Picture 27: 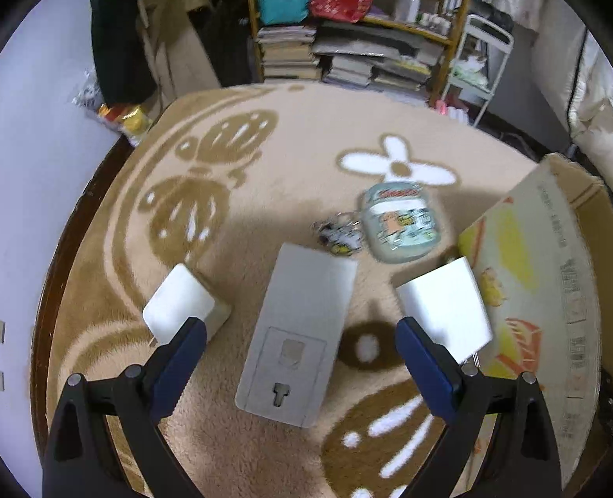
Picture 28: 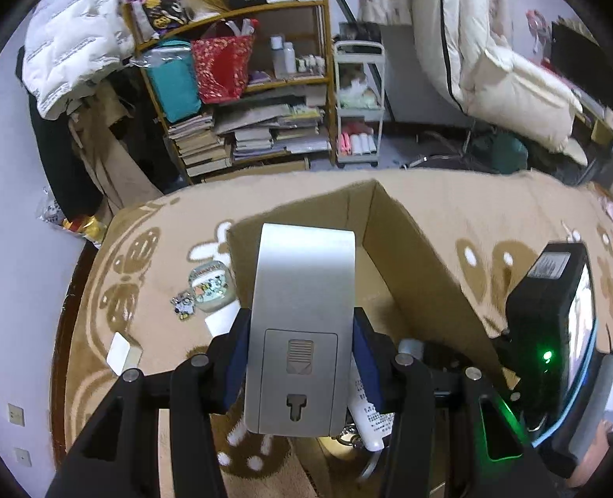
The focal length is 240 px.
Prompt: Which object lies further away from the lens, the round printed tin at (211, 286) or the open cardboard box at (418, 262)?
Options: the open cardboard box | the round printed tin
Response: the round printed tin

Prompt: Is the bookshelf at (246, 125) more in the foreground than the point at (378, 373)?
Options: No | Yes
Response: No

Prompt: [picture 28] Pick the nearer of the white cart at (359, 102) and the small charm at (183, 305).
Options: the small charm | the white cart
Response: the small charm

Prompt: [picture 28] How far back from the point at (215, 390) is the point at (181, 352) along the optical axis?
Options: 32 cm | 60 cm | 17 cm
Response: 17 cm

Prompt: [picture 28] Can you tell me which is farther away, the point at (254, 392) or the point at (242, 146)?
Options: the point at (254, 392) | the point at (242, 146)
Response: the point at (242, 146)

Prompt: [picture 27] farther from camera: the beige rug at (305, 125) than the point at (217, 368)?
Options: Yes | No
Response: Yes

